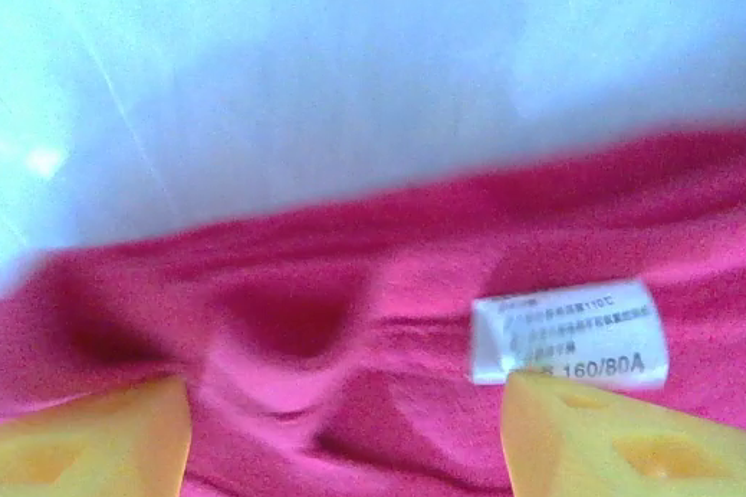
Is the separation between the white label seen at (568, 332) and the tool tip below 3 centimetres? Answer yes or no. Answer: No
